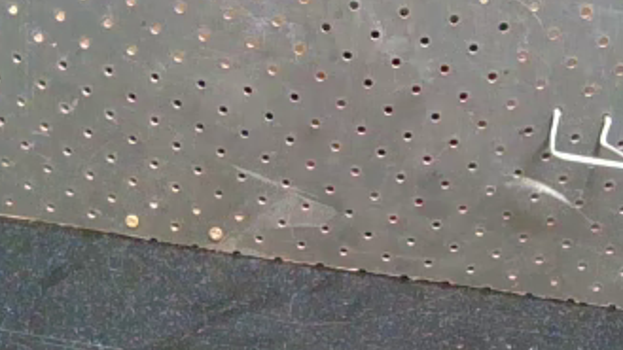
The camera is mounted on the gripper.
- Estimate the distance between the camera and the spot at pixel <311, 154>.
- 35.2 cm.
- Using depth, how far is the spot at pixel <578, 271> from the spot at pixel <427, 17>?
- 17.7 cm.
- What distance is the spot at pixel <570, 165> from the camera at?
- 33.7 cm.
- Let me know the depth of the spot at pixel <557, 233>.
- 35.3 cm.
